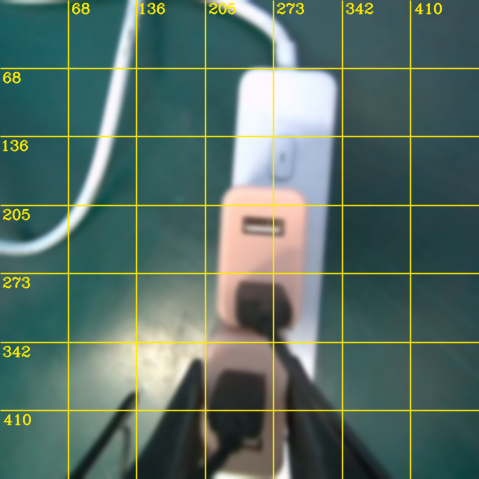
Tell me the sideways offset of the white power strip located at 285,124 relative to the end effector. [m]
right by 0.015 m
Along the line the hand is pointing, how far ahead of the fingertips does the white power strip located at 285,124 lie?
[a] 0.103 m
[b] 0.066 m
[b] 0.066 m
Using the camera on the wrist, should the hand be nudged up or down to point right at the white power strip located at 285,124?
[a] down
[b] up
[b] up
